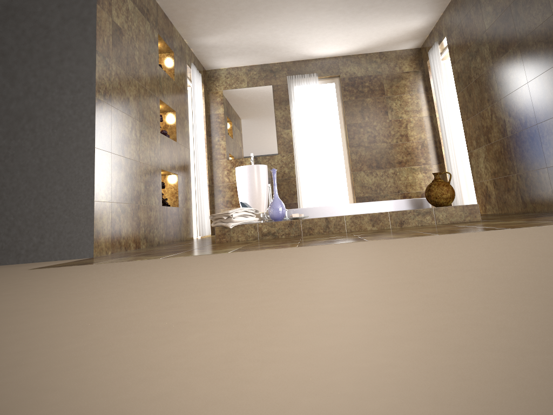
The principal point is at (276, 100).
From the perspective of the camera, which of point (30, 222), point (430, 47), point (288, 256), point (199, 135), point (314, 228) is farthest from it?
point (430, 47)

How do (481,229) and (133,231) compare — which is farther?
(133,231)

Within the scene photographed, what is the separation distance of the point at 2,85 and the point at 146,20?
1.56 m

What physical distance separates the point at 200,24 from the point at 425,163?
12.3ft

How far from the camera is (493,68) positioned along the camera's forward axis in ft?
15.0

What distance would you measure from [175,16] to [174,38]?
0.99ft

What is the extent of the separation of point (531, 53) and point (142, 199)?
346 centimetres

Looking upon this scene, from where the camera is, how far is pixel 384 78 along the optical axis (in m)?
7.08

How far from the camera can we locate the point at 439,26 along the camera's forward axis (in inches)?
242

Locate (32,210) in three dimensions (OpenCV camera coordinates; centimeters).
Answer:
(-163, 73, 310)

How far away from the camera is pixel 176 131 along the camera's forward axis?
17.3ft

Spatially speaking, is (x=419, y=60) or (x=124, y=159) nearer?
(x=124, y=159)

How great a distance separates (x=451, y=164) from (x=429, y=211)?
2.78 meters

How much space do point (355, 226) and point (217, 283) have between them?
8.45 ft

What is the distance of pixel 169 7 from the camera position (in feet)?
16.9

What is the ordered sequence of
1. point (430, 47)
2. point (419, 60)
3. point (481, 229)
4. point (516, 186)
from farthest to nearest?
point (419, 60)
point (430, 47)
point (516, 186)
point (481, 229)

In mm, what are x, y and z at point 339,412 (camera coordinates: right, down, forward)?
(44, 217, 325)

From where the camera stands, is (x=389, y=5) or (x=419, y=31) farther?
(x=419, y=31)

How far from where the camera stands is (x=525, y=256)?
110 centimetres

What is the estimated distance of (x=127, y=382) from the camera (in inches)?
16.9

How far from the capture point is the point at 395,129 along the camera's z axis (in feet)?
22.6

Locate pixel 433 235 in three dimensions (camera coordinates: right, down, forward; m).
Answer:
(0.74, 0.64, 2.21)

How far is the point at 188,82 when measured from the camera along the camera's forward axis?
6.79 metres
